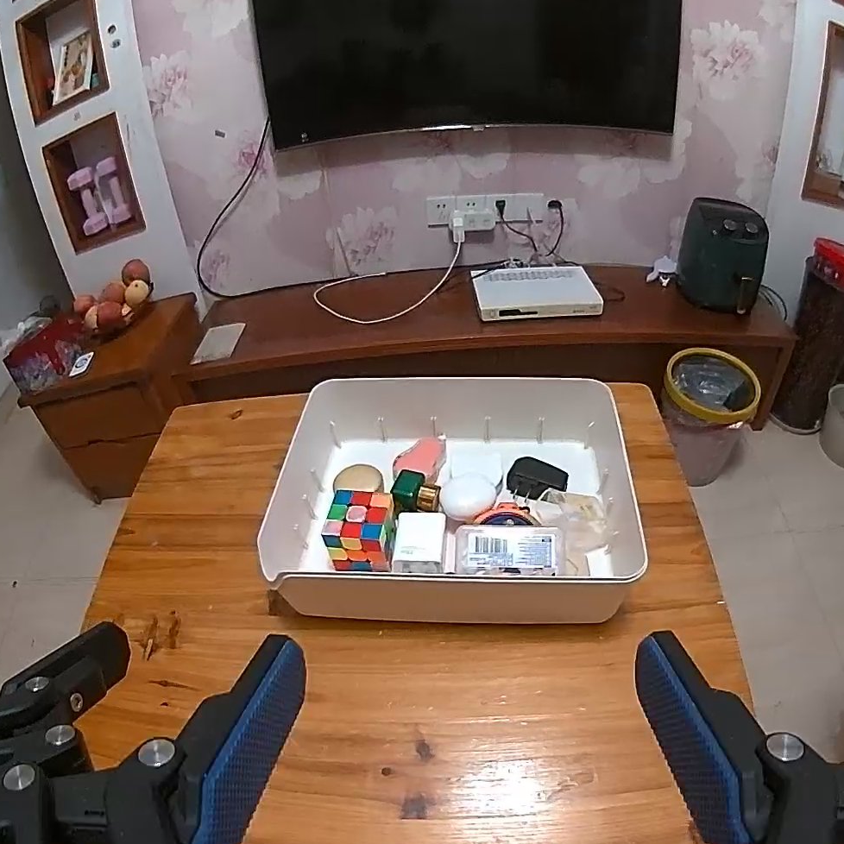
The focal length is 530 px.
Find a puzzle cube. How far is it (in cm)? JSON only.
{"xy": [361, 522], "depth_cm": 46.0}
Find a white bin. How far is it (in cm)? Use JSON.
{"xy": [351, 421], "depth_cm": 57.9}
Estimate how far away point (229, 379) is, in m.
1.30
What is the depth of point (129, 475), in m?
1.35
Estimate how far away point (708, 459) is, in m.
1.30
